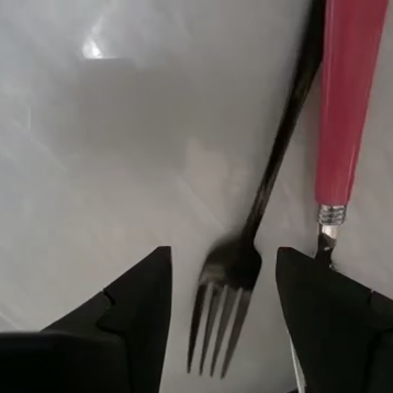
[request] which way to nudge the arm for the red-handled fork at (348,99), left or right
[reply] right
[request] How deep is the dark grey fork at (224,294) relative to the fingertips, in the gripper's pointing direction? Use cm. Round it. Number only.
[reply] 8
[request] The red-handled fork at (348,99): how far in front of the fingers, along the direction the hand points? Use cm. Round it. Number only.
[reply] 6
